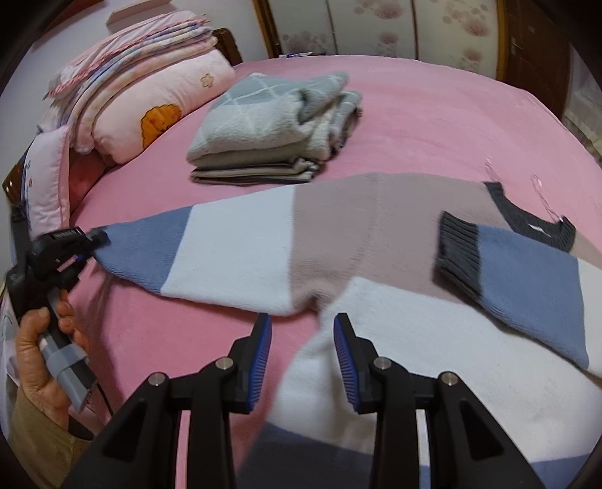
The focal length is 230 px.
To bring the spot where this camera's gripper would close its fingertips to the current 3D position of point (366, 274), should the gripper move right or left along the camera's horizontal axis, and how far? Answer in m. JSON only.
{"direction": "right", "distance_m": 0.051}

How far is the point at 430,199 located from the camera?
21.4 cm

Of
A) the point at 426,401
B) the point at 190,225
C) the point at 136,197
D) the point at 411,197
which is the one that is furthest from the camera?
the point at 136,197

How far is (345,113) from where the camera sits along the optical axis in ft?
0.98

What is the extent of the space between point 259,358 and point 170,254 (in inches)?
8.42

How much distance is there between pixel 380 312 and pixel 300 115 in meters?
0.24

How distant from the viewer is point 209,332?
191mm

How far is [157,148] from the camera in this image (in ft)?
1.69

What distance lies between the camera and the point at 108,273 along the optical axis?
0.828 feet

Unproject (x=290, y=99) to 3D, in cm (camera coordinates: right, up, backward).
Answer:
(-1.5, 19.6, -23.3)

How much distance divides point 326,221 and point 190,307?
0.532ft

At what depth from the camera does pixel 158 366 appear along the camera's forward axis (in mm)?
178

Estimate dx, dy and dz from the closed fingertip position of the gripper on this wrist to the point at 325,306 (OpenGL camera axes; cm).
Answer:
(1.6, 0.2, -4.0)

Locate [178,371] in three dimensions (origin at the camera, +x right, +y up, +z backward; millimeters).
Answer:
(-115, -104, -173)

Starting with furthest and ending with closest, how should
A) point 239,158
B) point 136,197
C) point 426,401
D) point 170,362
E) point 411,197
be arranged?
point 136,197, point 239,158, point 411,197, point 170,362, point 426,401

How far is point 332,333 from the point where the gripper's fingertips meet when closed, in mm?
39

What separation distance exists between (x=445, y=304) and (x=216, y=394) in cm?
17.0

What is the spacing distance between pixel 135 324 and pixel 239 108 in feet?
1.07

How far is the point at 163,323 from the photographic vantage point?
20.3 cm

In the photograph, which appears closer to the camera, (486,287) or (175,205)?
(486,287)

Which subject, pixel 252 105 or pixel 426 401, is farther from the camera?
pixel 252 105

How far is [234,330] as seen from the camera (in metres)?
0.19

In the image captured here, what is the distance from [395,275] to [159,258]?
259mm

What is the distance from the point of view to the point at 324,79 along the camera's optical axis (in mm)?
275

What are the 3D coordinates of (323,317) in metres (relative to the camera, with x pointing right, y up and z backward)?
(0.016, -0.043, -0.166)

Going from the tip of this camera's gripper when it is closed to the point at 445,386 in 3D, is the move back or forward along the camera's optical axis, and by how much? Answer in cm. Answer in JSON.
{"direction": "back", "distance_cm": 7.0}
